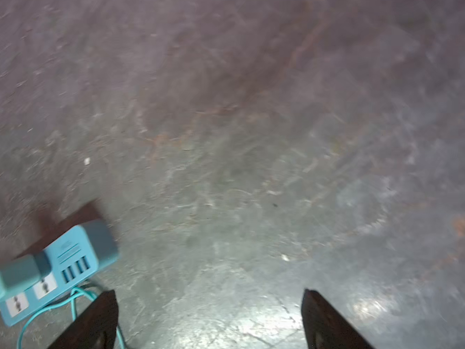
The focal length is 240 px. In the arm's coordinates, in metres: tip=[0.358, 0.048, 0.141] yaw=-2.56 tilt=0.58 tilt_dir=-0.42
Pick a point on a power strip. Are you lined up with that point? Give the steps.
Power strip: at (83, 252)
Where the gripper would land: (256, 235)
Error right in the picture: about -0.168 m
Error up in the picture: about -0.023 m
Picture right, in the arm's axes = (cos(yaw), sin(yaw)) = (cos(-2.56), sin(-2.56)) = (-0.836, -0.549)
Picture up, in the arm's axes = (-sin(yaw), cos(yaw)) = (0.549, -0.836)
Move = error right * picture right + error up * picture up = -0.168 * (-0.836, -0.549) + (-0.023) * (0.549, -0.836) = (0.128, 0.111) m
New position = tip + move = (0.358, 0.048) + (0.128, 0.111) = (0.486, 0.159) m
Distance to move = sqrt(0.128^2 + 0.111^2) = 0.169 m
Lined up (within 0.02 m)? 0.169 >= 0.02, so no
